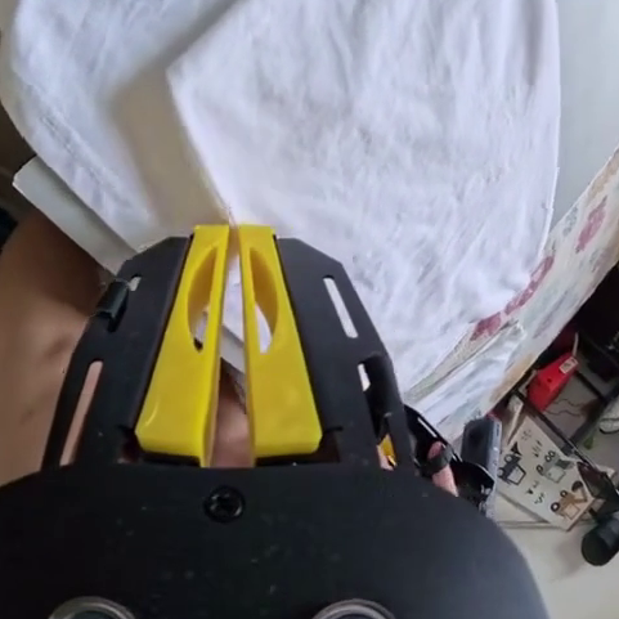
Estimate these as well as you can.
Input: How far from the camera would you say the spot at [369, 68] is?
Output: 8.2 inches
Input: Say whether the spot at [282, 10] is located less than 3 inches from the camera that shot this. Write 1 for yes and 0 for no.
Output: 0
Input: How much distance separates the camera from the spot at [447, 202]?
Output: 14.3 inches
